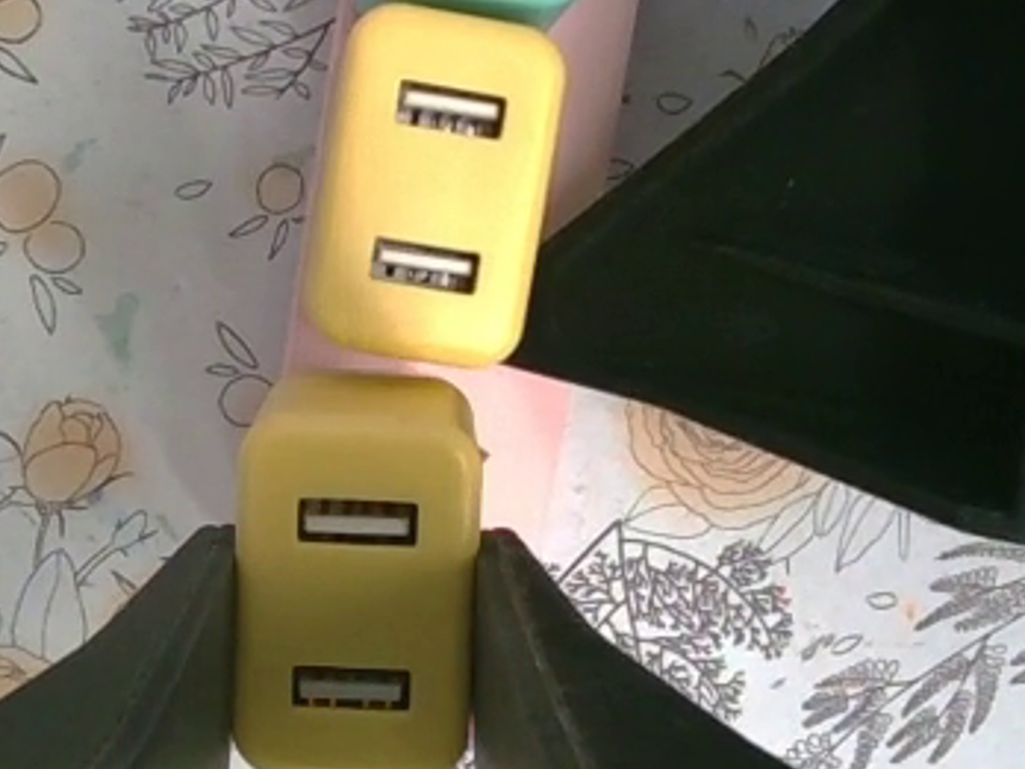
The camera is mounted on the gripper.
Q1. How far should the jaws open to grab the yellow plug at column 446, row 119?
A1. approximately 26 mm

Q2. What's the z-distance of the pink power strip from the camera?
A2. approximately 193 mm

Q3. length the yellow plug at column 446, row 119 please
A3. approximately 40 mm

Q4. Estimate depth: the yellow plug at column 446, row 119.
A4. approximately 146 mm

